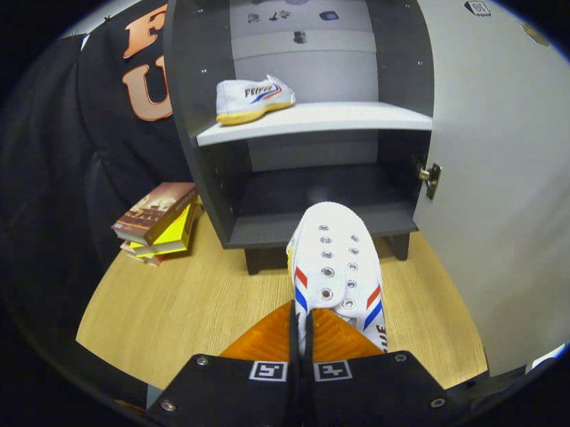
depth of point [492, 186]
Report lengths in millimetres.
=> Its depth is about 152 millimetres.
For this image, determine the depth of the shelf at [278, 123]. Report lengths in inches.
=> It's 10.1 inches away.
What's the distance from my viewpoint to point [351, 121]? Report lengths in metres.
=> Its depth is about 0.244 metres.
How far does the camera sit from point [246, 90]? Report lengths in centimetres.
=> 25.2 centimetres or so.
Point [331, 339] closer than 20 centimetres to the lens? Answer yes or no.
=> Yes
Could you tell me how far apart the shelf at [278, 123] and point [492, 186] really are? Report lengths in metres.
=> I get 0.262 metres.
